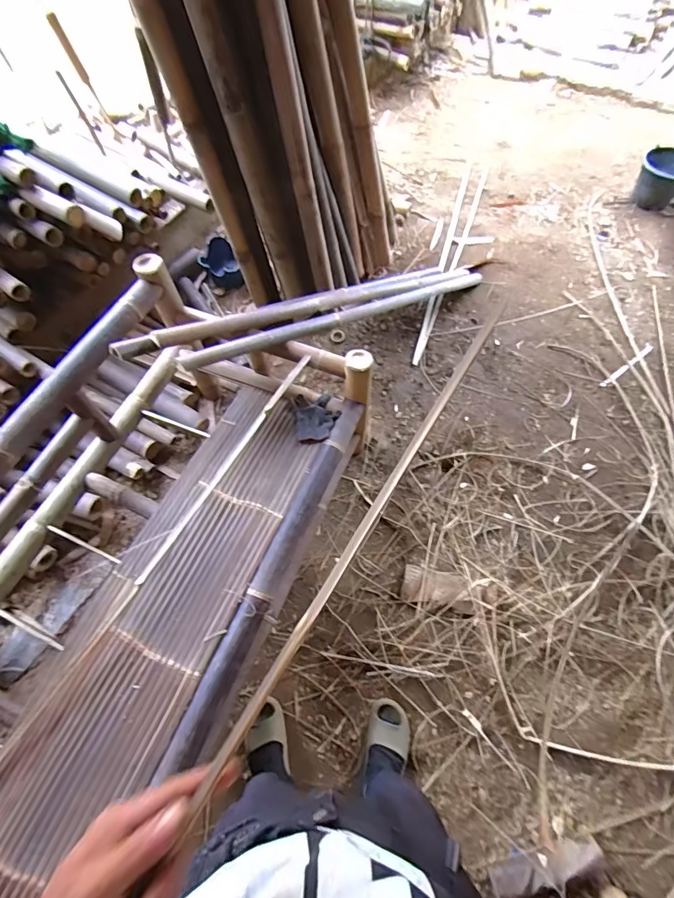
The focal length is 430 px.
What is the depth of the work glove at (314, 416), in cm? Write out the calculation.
Edges: (322, 395), (321, 442)
Actual size ≈ 14.4 cm
Size in pixels = √((322 - 321)² + (442 - 395)²) = 47 px
Distance = focal length · actual size / size in pixels = 430 · 14.4 / 47 = 131.7 cm
